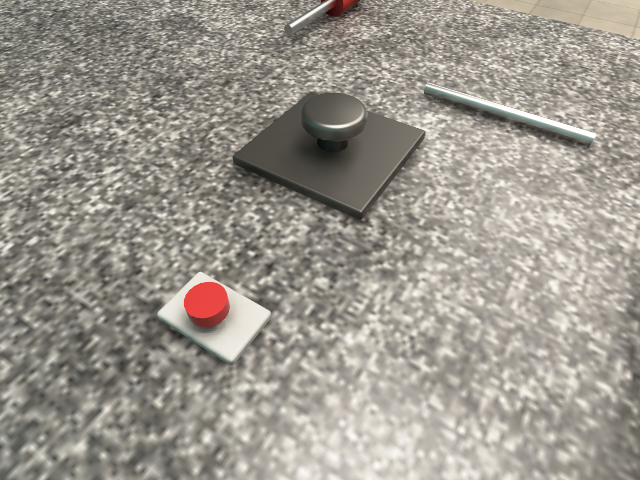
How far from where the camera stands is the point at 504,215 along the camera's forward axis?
0.266 meters

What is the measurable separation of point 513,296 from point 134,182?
240 mm

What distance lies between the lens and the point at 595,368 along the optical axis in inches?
7.89

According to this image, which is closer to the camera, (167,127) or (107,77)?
(167,127)

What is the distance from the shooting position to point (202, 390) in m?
0.191

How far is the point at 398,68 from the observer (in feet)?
1.264

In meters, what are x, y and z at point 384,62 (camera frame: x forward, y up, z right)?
(0.392, 0.163, 0.059)

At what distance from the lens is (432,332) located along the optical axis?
0.694 ft

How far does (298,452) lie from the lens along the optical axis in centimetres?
17.5

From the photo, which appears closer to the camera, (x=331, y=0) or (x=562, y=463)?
(x=562, y=463)

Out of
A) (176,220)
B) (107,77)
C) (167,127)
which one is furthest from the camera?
(107,77)

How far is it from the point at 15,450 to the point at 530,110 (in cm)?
38.8

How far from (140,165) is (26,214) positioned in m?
0.073

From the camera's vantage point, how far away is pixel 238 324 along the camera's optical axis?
0.675 ft

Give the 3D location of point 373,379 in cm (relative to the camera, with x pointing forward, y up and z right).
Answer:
(19.5, -6.4, 2.4)

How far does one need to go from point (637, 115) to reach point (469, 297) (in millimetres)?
247

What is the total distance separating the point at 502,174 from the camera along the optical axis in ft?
0.955

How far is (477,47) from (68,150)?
37.1 cm

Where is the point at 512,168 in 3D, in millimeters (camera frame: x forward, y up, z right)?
(296, 49, 133)

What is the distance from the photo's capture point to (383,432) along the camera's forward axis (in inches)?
7.09

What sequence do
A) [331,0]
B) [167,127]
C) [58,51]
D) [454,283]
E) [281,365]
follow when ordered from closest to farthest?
[281,365]
[454,283]
[167,127]
[58,51]
[331,0]

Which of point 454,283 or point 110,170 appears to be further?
point 110,170

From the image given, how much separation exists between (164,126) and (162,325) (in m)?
0.173
